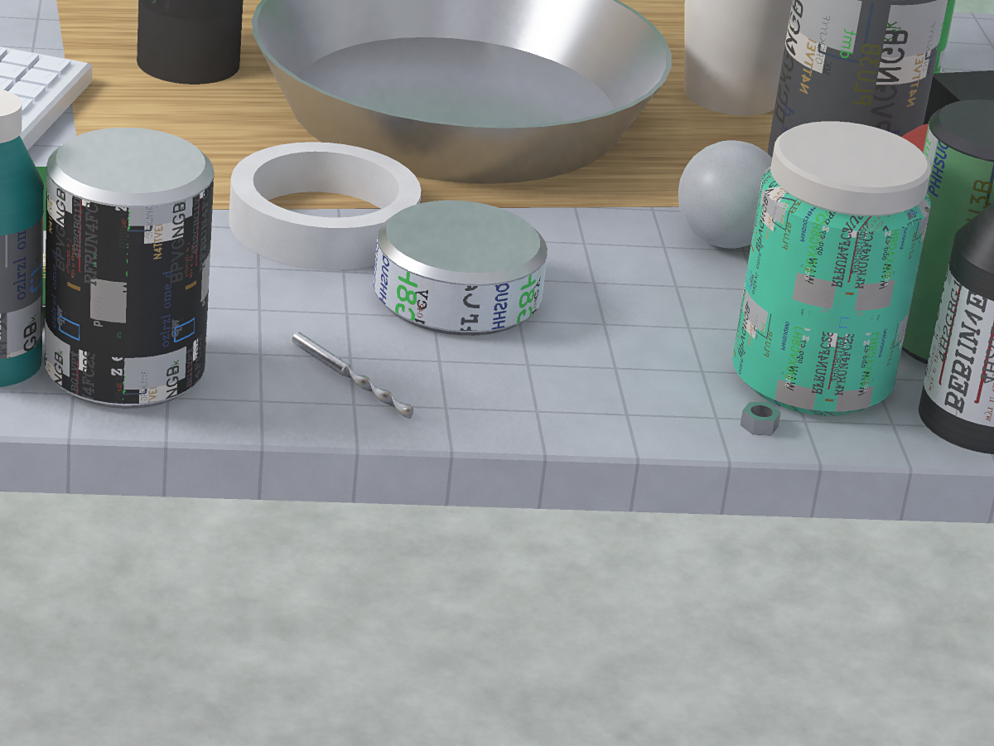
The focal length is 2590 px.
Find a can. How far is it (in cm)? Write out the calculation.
Position in the image: (460, 268)
Edges: (375, 259), (544, 276)
Size in the image = sqrt((544 - 375)**2 + (276 - 259)**2) = 170 px
Real size ~ 8.4 cm
Distance from the camera = focal length * real size / size in the image = 2590 * 8.4 / 170 = 128.0 cm
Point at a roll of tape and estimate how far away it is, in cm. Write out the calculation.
Position in the image: (316, 175)
Edges: (229, 200), (400, 210)
Size in the image = sqrt((400 - 229)**2 + (210 - 200)**2) = 171 px
Real size ~ 8.8 cm
Distance from the camera = focal length * real size / size in the image = 2590 * 8.8 / 171 = 133.3 cm
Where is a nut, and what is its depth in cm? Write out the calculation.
Position in the image: (760, 419)
Edges: (741, 415), (779, 422)
Size in the image = sqrt((779 - 741)**2 + (422 - 415)**2) = 39 px
Real size ~ 1.8 cm
Distance from the camera = focal length * real size / size in the image = 2590 * 1.8 / 39 = 119.5 cm
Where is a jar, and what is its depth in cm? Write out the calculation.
Position in the image: (832, 268)
Edges: (809, 413), (857, 123)
Size in the image = sqrt((857 - 809)**2 + (413 - 123)**2) = 294 px
Real size ~ 14.0 cm
Distance from the camera = focal length * real size / size in the image = 2590 * 14.0 / 294 = 123.3 cm
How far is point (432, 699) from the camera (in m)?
2.457
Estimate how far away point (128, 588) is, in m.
2.563
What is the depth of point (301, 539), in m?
2.665
